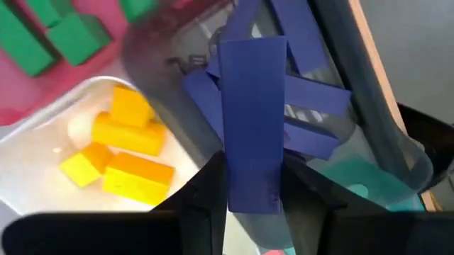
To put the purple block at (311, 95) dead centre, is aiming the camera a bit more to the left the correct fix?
no
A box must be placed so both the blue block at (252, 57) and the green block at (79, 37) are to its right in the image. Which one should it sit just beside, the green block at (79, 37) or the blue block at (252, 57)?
the green block
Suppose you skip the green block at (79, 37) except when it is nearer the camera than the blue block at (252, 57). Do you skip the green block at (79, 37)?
yes
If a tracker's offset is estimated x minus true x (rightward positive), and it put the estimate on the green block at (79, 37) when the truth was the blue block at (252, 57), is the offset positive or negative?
negative
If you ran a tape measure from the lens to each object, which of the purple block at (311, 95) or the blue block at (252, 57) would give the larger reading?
the purple block
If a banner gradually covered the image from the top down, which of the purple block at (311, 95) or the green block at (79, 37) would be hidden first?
the green block
